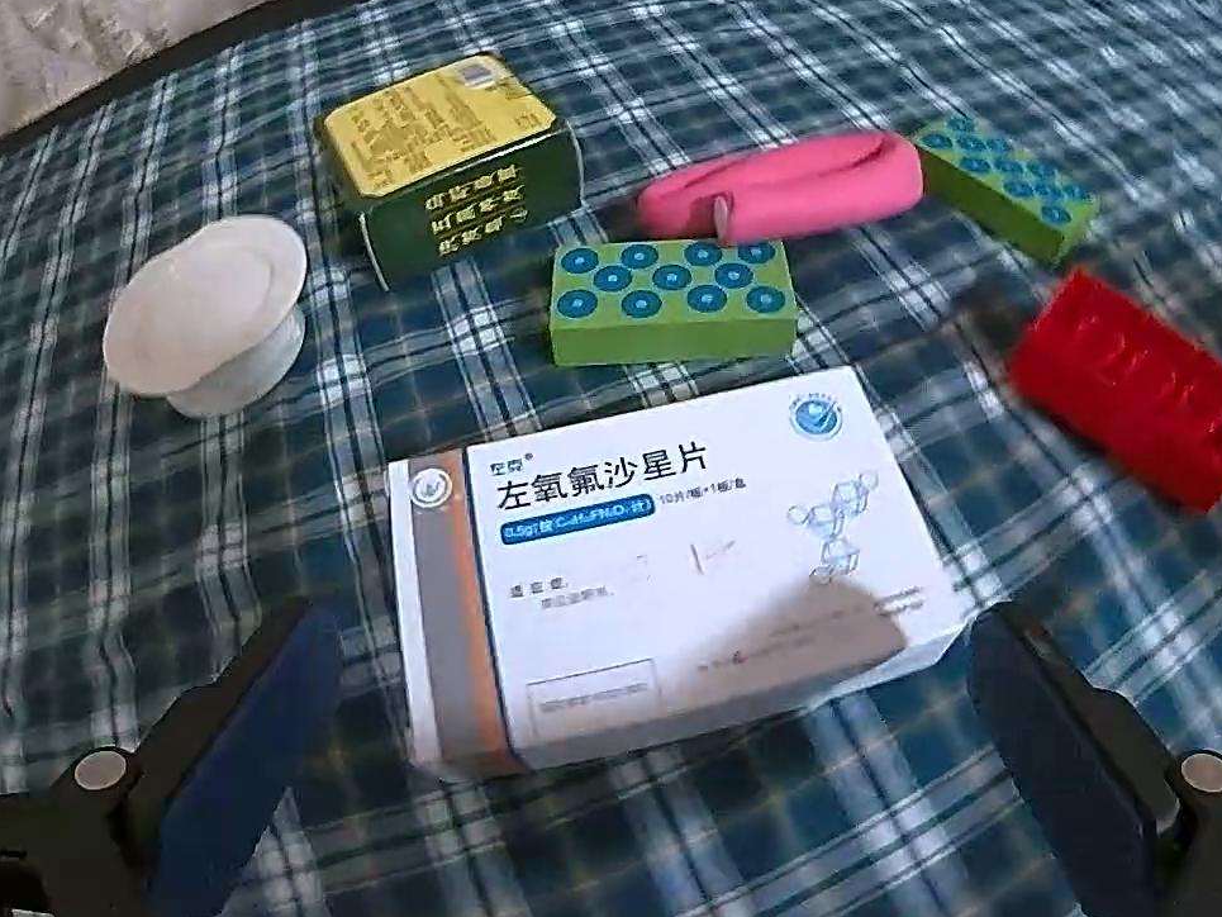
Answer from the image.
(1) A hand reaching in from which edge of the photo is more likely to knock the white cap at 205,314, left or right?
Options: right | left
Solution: left
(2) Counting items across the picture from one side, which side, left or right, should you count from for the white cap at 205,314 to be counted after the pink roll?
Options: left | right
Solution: right
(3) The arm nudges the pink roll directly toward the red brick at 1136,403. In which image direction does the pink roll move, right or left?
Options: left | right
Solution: right
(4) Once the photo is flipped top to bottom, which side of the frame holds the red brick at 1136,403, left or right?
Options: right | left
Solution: right
